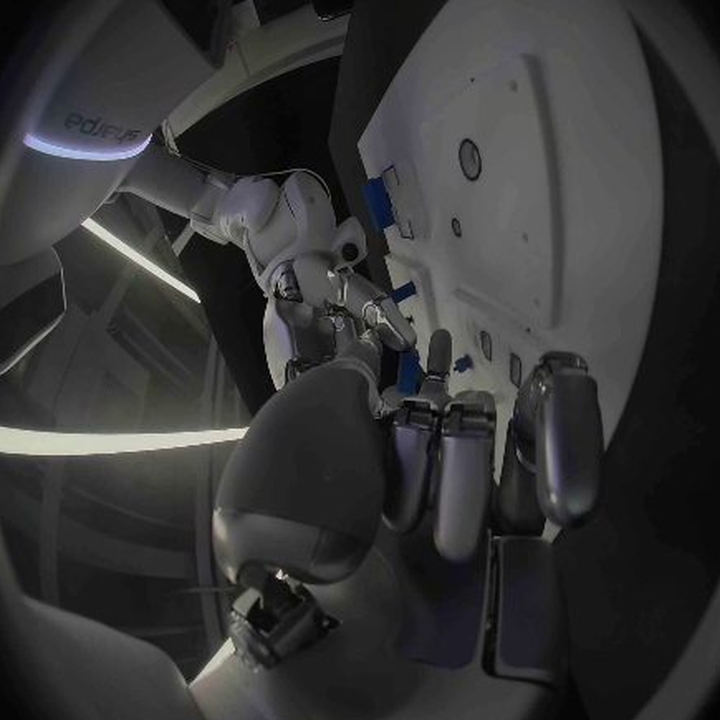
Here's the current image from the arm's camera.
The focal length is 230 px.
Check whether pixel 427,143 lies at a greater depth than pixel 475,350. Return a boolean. false
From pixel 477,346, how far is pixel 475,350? About 6 mm apart.
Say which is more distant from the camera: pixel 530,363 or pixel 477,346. I'd go with pixel 477,346.
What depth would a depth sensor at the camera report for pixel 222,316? Around 1247 mm.
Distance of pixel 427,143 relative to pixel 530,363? approx 153 mm
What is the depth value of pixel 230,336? I'd say 1270 mm.
